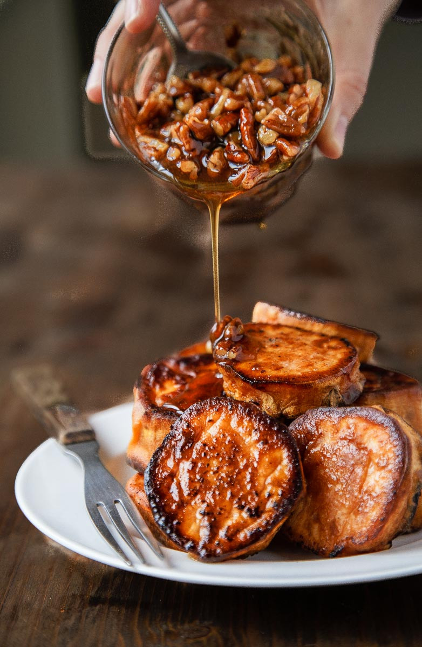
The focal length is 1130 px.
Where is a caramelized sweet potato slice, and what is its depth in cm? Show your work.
Location: (224, 479)
Endpoints: (190, 553), (256, 407)
Size in pixels = √((256 - 190)² + (553 - 407)²) = 160 px
Real size ≈ 5.4 cm
Distance from the camera = focal length × real size / size in pixels = 1130 × 5.4 / 160 = 38.1 cm
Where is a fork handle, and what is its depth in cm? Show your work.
Location: (51, 404)
Endpoints: (20, 368), (82, 440)
Size in pixels = √((82 - 20)² + (440 - 368)²) = 95 px
Real size ≈ 4.2 cm
Distance from the camera = focal length × real size / size in pixels = 1130 × 4.2 / 95 = 50.0 cm
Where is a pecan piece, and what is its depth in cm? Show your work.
Location: (249, 132)
Endpoints: (243, 107), (255, 161)
Size in pixels = √((255 - 243)² + (161 - 107)²) = 55 px
Real size ≈ 2.1 cm
Distance from the camera = focal length × real size / size in pixels = 1130 × 2.1 / 55 = 43.1 cm
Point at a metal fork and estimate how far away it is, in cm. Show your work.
Location: (85, 454)
Endpoints: (29, 366), (143, 563)
Size in pixels = √((143 - 29)² + (563 - 366)²) = 228 px
Real size ≈ 9.1 cm
Distance from the camera = focal length × real size / size in pixels = 1130 × 9.1 / 228 = 45.1 cm
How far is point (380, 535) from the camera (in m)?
0.364
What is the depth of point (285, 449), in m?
0.377
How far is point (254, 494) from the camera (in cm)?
37.3
